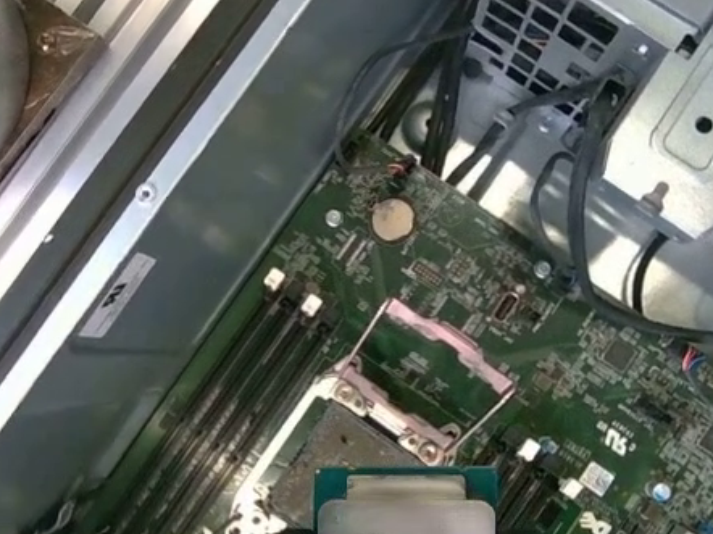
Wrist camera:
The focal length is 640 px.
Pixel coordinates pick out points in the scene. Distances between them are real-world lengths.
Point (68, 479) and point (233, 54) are 198 mm apart.
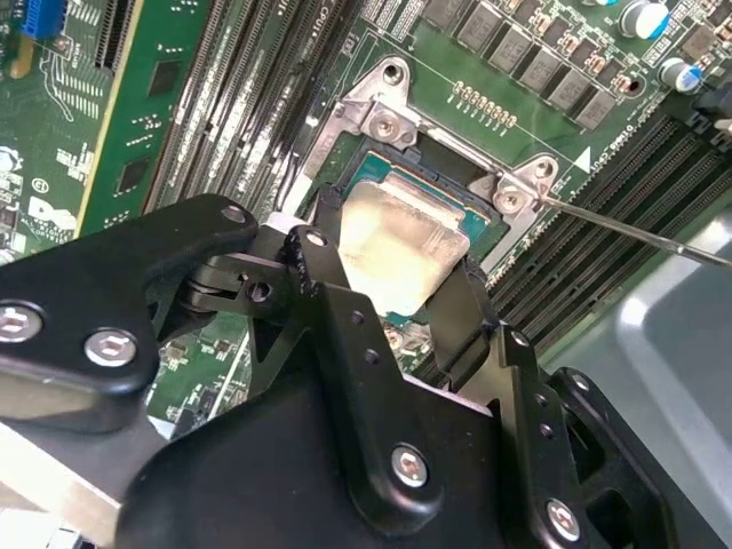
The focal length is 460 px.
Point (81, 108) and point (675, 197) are 187 mm apart.
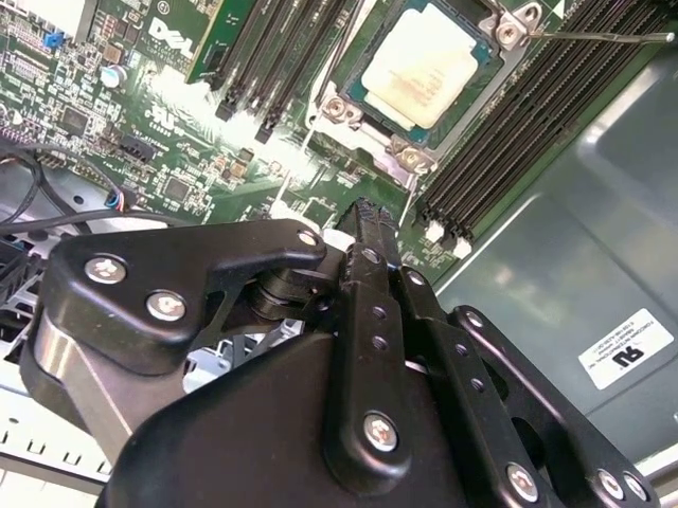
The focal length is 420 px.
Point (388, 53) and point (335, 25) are 27 mm apart.
